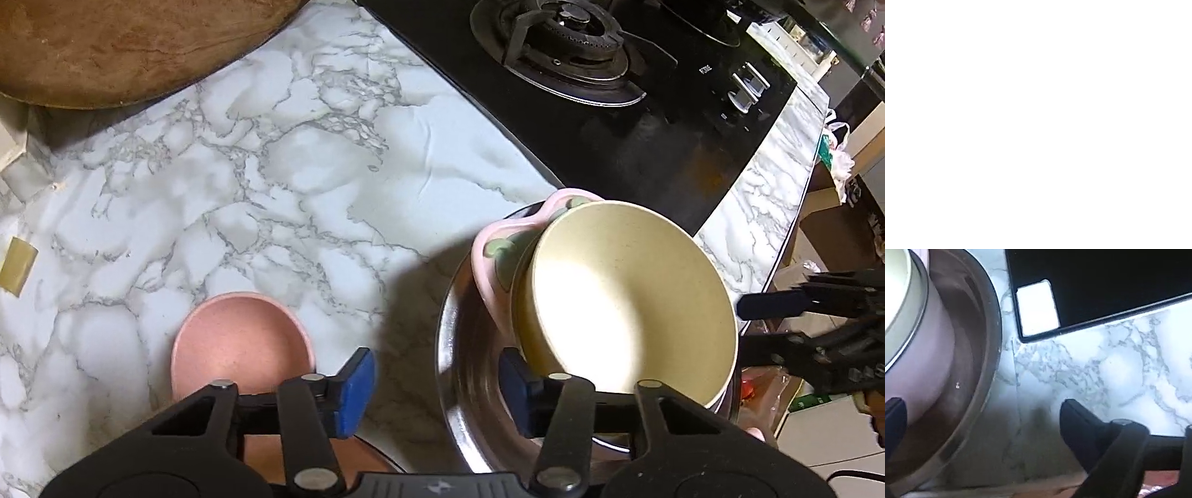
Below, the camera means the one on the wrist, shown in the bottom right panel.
Pick the farther one: the pink bowl at (925, 360) or pixel (1131, 365).
Answer:
pixel (1131, 365)
Estimate the real-world distance between the pink bowl at (925, 360) and pixel (1131, 365).
Answer:
12.3 cm
Pixel (986, 487) is how far from pixel (1043, 475)?
Answer:
3.6 cm
How far does pixel (975, 305) sit from pixel (1033, 299)?
Answer:
5.3 cm
How much distance separates the camera from pixel (1095, 350)?
Answer:
22.7 cm
If I'm looking through this camera, how far away is pixel (975, 305)?
Answer:
20.5 cm
Tell me how far into the scene pixel (1144, 290) sits, measured from the camera.
Answer:
22.7 cm
Order pixel (1043, 475) and pixel (1033, 299) by distance to the camera: which is closest?
Answer:
pixel (1043, 475)
